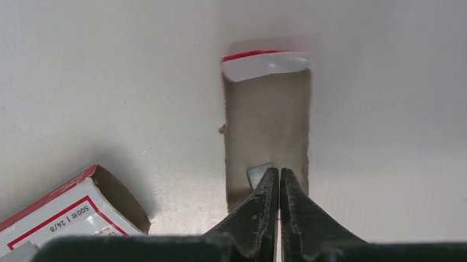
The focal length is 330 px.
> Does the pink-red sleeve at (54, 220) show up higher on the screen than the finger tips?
no
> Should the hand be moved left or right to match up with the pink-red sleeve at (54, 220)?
left
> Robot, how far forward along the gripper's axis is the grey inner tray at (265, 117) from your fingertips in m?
0.023 m
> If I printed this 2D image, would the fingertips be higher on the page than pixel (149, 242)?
yes
